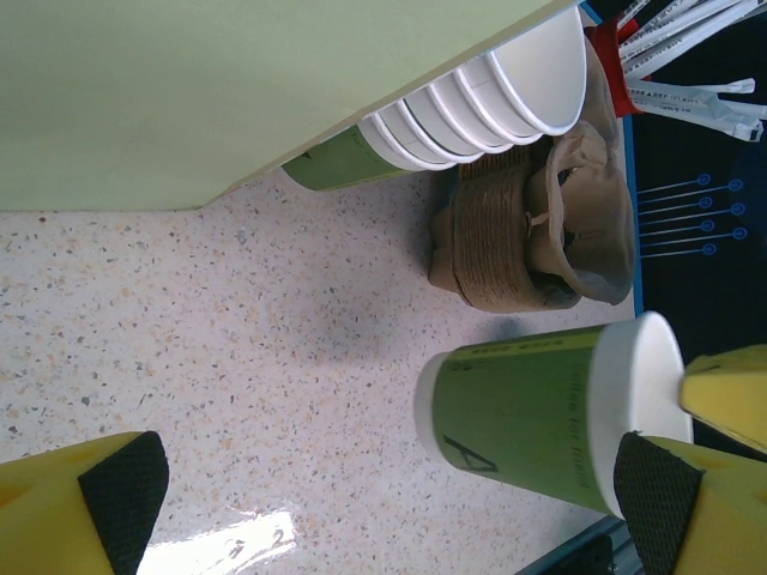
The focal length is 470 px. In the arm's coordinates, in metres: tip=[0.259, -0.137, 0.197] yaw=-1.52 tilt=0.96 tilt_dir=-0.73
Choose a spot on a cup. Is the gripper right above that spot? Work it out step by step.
Cup: pixel (533, 412)
Where the gripper would land: (119, 395)
Offset right in the picture ≈ 0.107 m
Offset up in the picture ≈ -0.002 m
Picture right, in the arm's axes = (cos(yaw), sin(yaw)) = (cos(-1.52), sin(-1.52)) = (0.051, -0.999)
Picture up, in the arm's axes = (-sin(yaw), cos(yaw)) = (0.999, 0.051)
Move = offset right × picture right + offset up × picture up = 0.107 × (0.051, -0.999) + (-0.002) × (0.999, 0.051) = (0.003, -0.107) m
Target = tip + move = (0.259, -0.137) + (0.003, -0.107) = (0.262, -0.244) m
Length of the move = √(0.003² + (-0.107)²) = 0.107 m
Lined up (within 0.02 m)? 0.107 ≥ 0.02, so no
